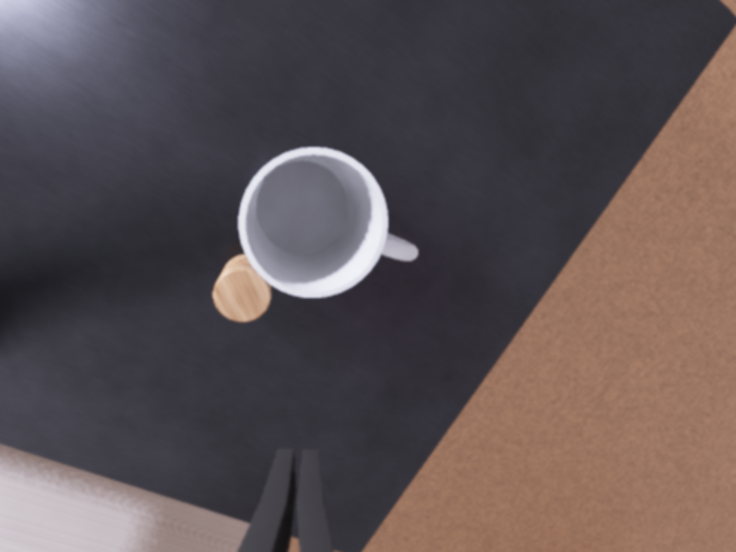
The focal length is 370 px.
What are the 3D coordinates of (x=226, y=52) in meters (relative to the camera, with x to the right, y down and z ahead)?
(-0.100, -0.156, 0.254)

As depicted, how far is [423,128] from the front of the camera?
0.301 m

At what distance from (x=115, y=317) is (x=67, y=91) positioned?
0.166 meters

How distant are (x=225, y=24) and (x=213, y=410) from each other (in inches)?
12.00

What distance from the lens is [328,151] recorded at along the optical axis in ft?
0.614

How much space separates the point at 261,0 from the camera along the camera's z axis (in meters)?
0.252

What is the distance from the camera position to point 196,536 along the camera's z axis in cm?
60.0

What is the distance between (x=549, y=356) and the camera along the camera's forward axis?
3.839 ft

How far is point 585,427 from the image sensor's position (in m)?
1.279

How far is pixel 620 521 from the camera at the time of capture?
1440 millimetres

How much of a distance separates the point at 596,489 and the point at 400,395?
4.571 feet

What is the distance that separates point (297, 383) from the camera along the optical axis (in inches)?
13.11

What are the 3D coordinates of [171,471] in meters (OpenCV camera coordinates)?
(-0.185, 0.183, 0.326)
